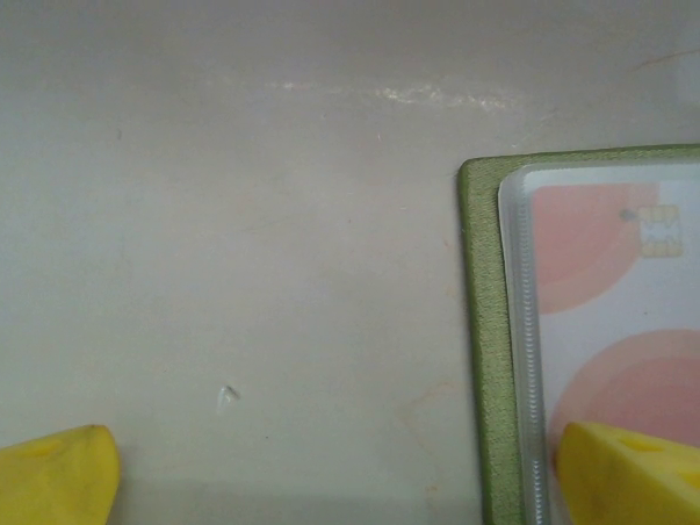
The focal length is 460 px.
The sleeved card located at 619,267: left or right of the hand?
Confirmed: right.
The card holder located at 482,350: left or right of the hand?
Confirmed: right.
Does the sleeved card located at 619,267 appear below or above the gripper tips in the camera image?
The sleeved card located at 619,267 appears above the gripper tips in the camera image.
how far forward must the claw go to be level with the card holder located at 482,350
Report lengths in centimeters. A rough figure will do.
About 2 centimeters along the axis.
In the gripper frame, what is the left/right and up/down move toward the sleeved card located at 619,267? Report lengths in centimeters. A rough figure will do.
It's 6 centimeters right and 3 centimeters up.
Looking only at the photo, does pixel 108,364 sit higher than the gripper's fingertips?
Yes.
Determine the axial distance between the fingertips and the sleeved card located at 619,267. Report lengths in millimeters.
24 millimeters or so.
